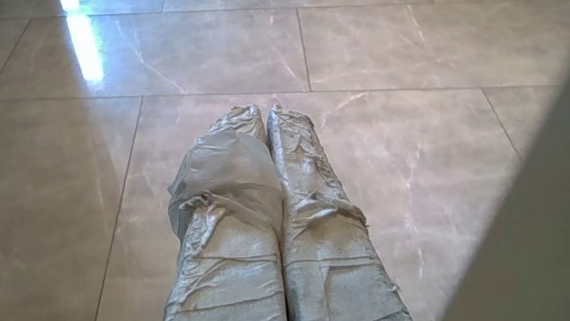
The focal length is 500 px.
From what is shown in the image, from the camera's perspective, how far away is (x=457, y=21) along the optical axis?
1.491 meters

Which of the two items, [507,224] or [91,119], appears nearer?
[507,224]

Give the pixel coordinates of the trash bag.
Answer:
(225, 177)

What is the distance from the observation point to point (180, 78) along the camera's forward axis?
126.4 centimetres

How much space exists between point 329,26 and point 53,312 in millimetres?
1047

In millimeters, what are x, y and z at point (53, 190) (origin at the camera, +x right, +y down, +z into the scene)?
(-477, 62, 986)

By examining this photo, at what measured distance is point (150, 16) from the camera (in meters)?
1.478

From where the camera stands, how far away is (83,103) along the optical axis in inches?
46.49

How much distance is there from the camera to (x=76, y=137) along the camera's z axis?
1.098 m

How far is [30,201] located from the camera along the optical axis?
96.3 cm

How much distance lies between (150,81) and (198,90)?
132 mm

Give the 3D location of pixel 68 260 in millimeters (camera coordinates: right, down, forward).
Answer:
(-391, 182, 871)

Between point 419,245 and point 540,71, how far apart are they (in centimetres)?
66.8

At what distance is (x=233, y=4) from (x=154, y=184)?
75.8 cm

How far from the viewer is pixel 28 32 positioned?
140.8 cm

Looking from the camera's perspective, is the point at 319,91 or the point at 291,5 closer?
the point at 319,91

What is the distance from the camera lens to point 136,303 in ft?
2.694

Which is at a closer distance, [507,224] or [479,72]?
[507,224]
